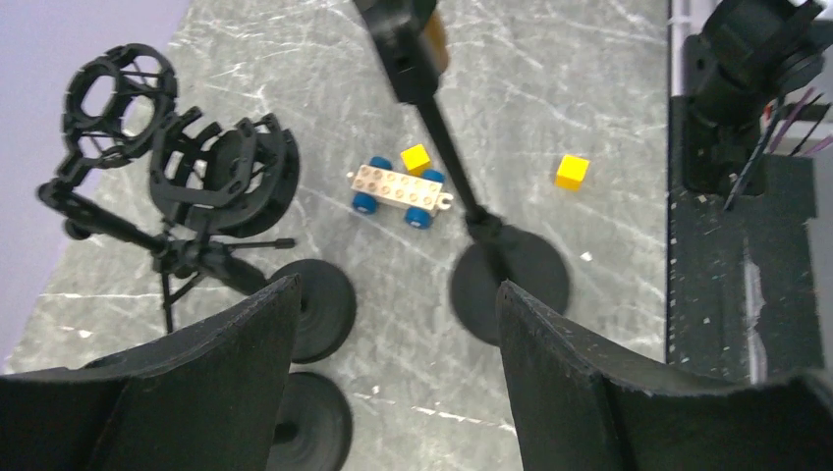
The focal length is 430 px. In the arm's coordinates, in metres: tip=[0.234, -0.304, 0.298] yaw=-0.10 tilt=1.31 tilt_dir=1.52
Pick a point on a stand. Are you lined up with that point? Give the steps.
Stand: pixel (417, 49)
Going straight down, the gripper lands at: (469, 373)
Offset right in the picture ≈ 0.011 m (as if seen from straight overhead; perspective puts the point's pixel left of the landing spot)
Offset up in the picture ≈ 0.092 m
Picture right, in the arm's axes = (cos(yaw), sin(yaw)) = (cos(-0.10), sin(-0.10)) = (0.995, -0.100)
Picture up, in the arm's axes = (-sin(yaw), cos(yaw)) = (0.100, 0.995)
Move = offset right × picture right + offset up × picture up = 0.011 × (0.995, -0.100) + 0.092 × (0.100, 0.995) = (0.020, 0.090) m
New position = tip + move = (0.234, -0.304) + (0.020, 0.090) = (0.254, -0.214) m
Distance to move = √(0.020² + 0.090²) = 0.092 m
Lined up (within 0.02 m)? 0.092 ≥ 0.02, so no
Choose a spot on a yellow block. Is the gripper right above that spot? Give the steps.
Yellow block: pixel (574, 166)
Going straight down, the gripper lands at: (469, 373)
Offset right in the picture ≈ 0.118 m
Offset up in the picture ≈ 0.198 m
Picture right, in the arm's axes = (cos(yaw), sin(yaw)) = (cos(-0.10), sin(-0.10)) = (0.995, -0.100)
Picture up, in the arm's axes = (-sin(yaw), cos(yaw)) = (0.100, 0.995)
Move = offset right × picture right + offset up × picture up = 0.118 × (0.995, -0.100) + 0.198 × (0.100, 0.995) = (0.137, 0.185) m
New position = tip + move = (0.234, -0.304) + (0.137, 0.185) = (0.371, -0.119) m
Distance to move = √(0.137² + 0.185²) = 0.230 m
Lined up (within 0.02 m)? 0.230 ≥ 0.02, so no
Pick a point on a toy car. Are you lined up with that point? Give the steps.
Toy car: pixel (380, 185)
Going straight down, the gripper lands at: (469, 373)
Offset right in the picture ≈ -0.084 m
Offset up in the picture ≈ 0.193 m
Picture right, in the arm's axes = (cos(yaw), sin(yaw)) = (cos(-0.10), sin(-0.10)) = (0.995, -0.100)
Picture up, in the arm's axes = (-sin(yaw), cos(yaw)) = (0.100, 0.995)
Move = offset right × picture right + offset up × picture up = -0.084 × (0.995, -0.100) + 0.193 × (0.100, 0.995) = (-0.064, 0.200) m
New position = tip + move = (0.234, -0.304) + (-0.064, 0.200) = (0.170, -0.104) m
Distance to move = √((-0.064)² + 0.200²) = 0.210 m
Lined up (within 0.02 m)? 0.210 ≥ 0.02, so no
